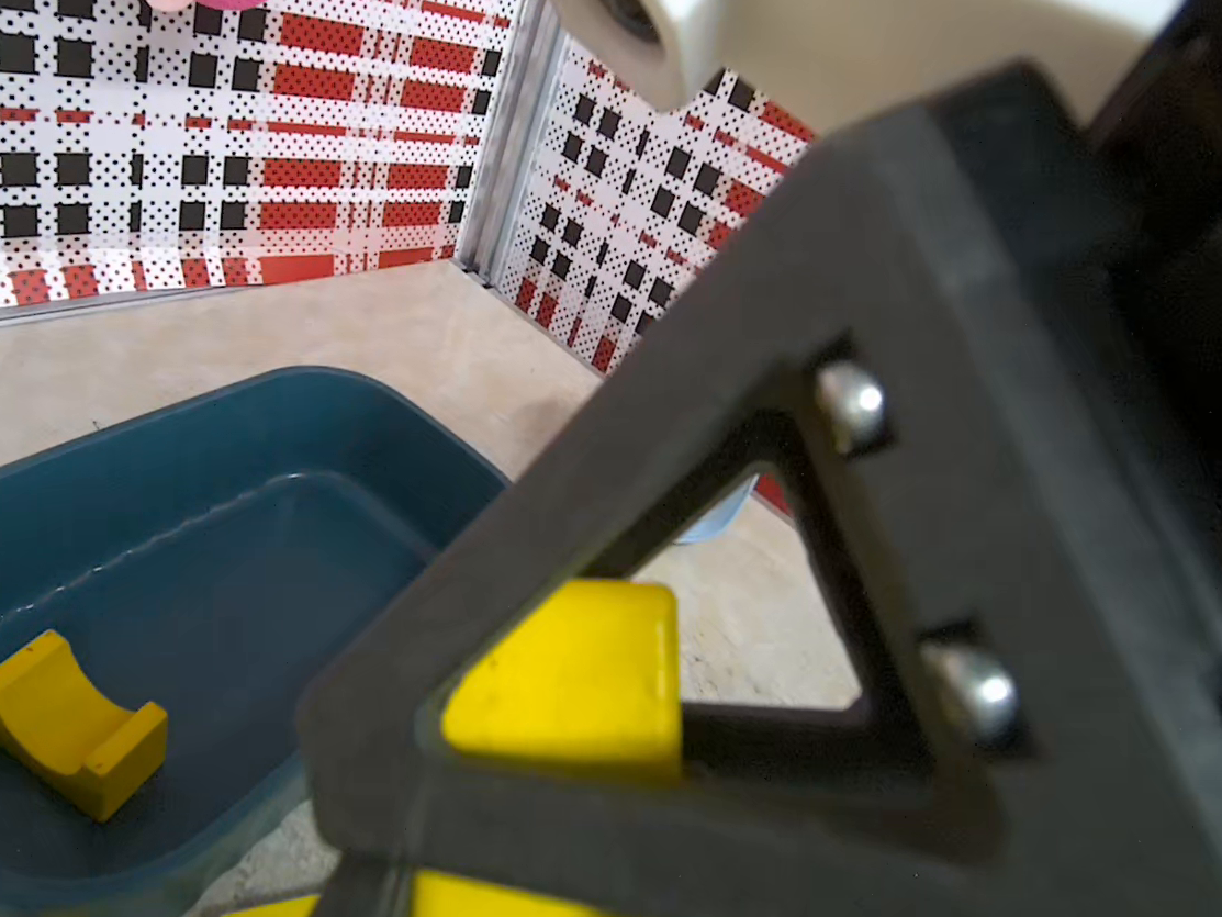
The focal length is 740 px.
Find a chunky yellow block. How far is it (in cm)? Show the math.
Location: (86, 742)
Edges: (1, 665), (146, 779)
Apparent size = √((146 - 1)² + (779 - 665)²) = 184 px
Physical size ≈ 6.3 cm
Distance = focal length · physical size / apparent size = 740 · 6.3 / 184 = 25.3 cm
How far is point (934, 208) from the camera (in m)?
0.05
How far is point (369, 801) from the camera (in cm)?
7.5
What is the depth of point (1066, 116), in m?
0.05
